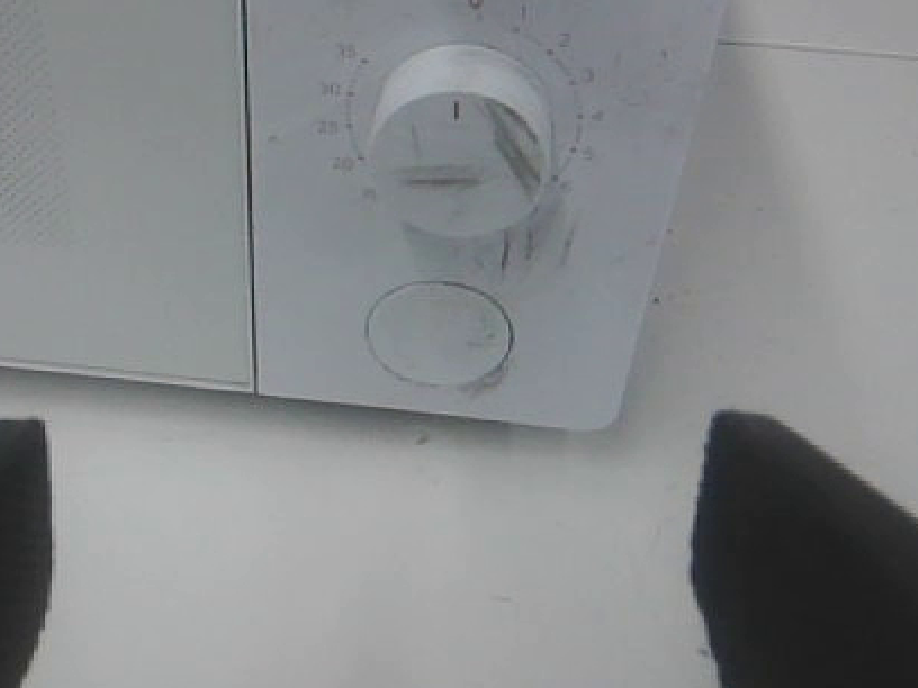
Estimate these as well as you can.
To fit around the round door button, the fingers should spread 36 millimetres.
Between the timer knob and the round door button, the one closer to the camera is the timer knob.
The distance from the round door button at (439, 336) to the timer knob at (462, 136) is 73 millimetres.
